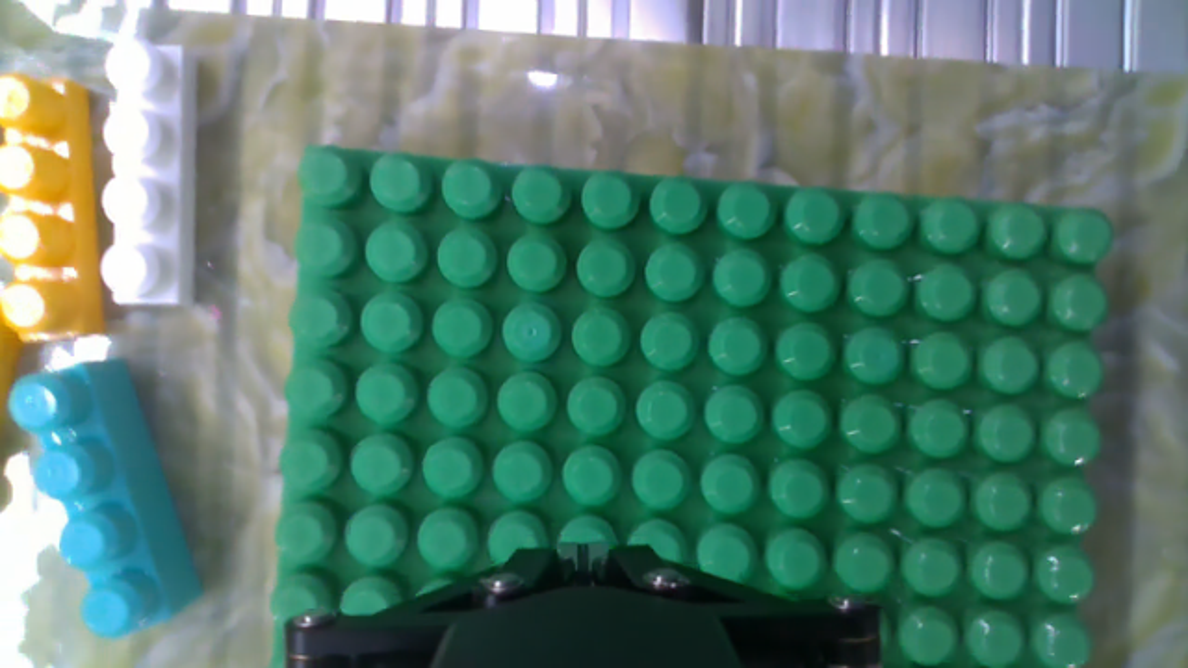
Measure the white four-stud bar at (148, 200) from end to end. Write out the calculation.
Real size ≈ 12.3 cm
Edges: (147, 303), (150, 45)
Apparent size = √((150 - 147)² + (303 - 45)²) = 258 px
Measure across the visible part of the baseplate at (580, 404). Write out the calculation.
Real size ≈ 37.3 cm
Edges: (289, 381), (1097, 445)
Apparent size = √((1097 - 289)² + (445 - 381)²) = 811 px
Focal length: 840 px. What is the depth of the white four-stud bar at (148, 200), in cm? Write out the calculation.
Depth = focal length × real size / apparent size = 840 × 12.3 / 258 = 40.0 cm
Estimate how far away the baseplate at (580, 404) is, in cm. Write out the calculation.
Depth = focal length × real size / apparent size = 840 × 37.3 / 811 = 38.6 cm
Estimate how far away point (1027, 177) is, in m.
0.462
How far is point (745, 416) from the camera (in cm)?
38.3
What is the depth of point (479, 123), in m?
0.444
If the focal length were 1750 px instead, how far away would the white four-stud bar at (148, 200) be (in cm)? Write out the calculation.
Depth = focal length × real size / apparent size = 1750 × 12.3 / 258 = 83.4 cm
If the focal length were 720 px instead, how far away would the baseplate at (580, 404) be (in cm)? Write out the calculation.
Depth = focal length × real size / apparent size = 720 × 37.3 / 811 = 33.1 cm
